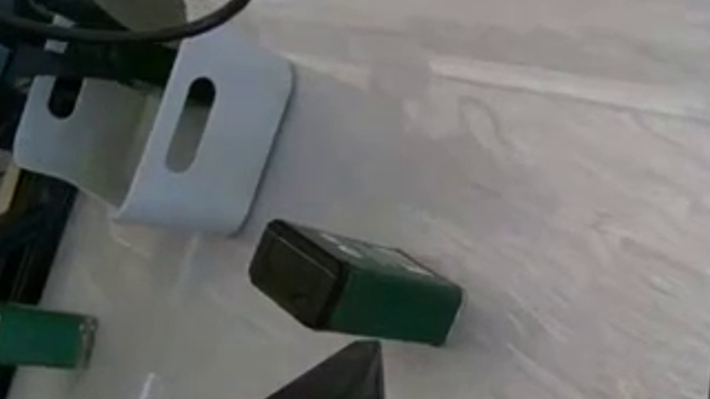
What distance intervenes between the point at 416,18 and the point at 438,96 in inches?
2.21

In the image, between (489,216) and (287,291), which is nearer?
(287,291)

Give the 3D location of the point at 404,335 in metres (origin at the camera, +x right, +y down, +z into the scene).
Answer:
(0.023, 0.062, 0.323)

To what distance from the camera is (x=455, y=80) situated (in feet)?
1.258

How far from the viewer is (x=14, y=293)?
2.315 ft

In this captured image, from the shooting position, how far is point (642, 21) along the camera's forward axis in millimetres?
309

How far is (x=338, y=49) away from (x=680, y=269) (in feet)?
0.877

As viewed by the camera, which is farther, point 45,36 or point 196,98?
point 196,98

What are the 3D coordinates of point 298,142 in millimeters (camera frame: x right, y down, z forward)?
(-33, -35, 472)

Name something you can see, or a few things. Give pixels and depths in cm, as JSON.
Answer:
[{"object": "dark tin", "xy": [356, 282], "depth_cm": 29.2}]

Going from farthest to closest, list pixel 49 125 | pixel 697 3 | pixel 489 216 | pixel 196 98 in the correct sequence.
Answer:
pixel 49 125, pixel 196 98, pixel 489 216, pixel 697 3

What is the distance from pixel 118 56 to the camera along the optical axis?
1.560 feet

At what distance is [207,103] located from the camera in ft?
1.480

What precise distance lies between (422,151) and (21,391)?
495mm

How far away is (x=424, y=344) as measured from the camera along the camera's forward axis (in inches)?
13.94

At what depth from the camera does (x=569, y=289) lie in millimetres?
302

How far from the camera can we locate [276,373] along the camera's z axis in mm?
434

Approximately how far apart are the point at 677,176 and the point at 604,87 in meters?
0.058
